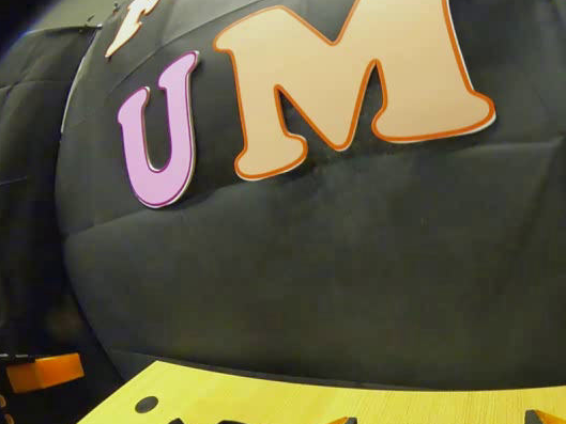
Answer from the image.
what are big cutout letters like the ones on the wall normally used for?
they're normally used to spell out words or names as a sign or decoration.
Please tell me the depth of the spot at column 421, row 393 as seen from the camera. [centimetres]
36.7
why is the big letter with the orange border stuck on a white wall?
the surface behind that letter is actually black, not white.
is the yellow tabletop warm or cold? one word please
unknown
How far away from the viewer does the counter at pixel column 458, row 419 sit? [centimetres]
29.3
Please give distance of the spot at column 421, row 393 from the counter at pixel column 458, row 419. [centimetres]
7.7
